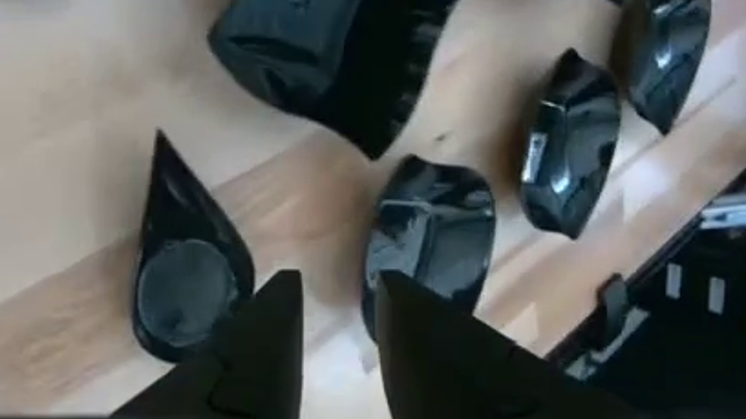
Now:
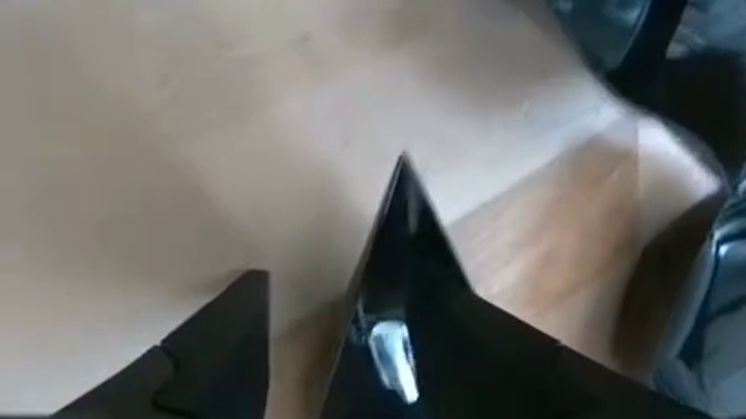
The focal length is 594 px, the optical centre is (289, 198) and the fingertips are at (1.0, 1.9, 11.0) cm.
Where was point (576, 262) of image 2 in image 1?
[322, 212]
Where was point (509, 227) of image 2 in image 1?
[266, 187]
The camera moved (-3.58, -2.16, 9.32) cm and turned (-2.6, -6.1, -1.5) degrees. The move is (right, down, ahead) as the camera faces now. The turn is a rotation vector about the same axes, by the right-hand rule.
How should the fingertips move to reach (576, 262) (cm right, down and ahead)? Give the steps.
In image 1: (322, 212)
Lens distortion: small
Corrected for the turn = (322, 212) rotated by (2.6, 6.1, 1.5) degrees = (386, 187)
Shift in x = 386 - 576 = -190 px
Pixels from centre = 386 - 289 = 97 px
Depth = (focal length · move right - pixels from centre · move ahead) / shift = (594 · (-3.58) - 97 · 9.32) / (-190) = (-2126.52 - 904.04) / (-190) = -3030.56 / (-190) = 16.0 cm
Right of the camera = (x - centre x) · depth / focal length = (576 - 289) · 16.0 / 594 = 7.7 cm
Down from the camera = (y - centre y) · depth / focal length = (262 - 198) · 16.0 / 594 = 1.7 cm
Offset = (right, down, depth) - fingertips = (7.7, 1.7, 16.0) - (1.0, 1.9, 11.0) = (6.7, -0.2, 5.0) cm
Is that point where the fingertips would close? no
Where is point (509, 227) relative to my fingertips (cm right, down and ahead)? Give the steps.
In image 1: (266, 187)
Lens distortion: small
Corrected for the turn = (266, 187) rotated by (2.6, 6.1, 1.5) degrees = (330, 160)
Shift in x = 330 - 509 = -179 px
Pixels from centre = 330 - 289 = 41 px
Depth = (focal length · move right - pixels from centre · move ahead) / shift = (594 · (-3.58) - 41 · 9.32) / (-179) = (-2126.52 - 382.12) / (-179) = -2508.64 / (-179) = 14.0 cm
Right of the camera = (x - centre x) · depth / focal length = (509 - 289) · 14.0 / 594 = 5.2 cm
Down from the camera = (y - centre y) · depth / focal length = (227 - 198) · 14.0 / 594 = 0.7 cm
Offset = (right, down, depth) - fingertips = (5.2, 0.7, 14.0) - (1.0, 1.9, 11.0) = (4.2, -1.2, 3.0) cm
Is that point where the fingertips would close? no
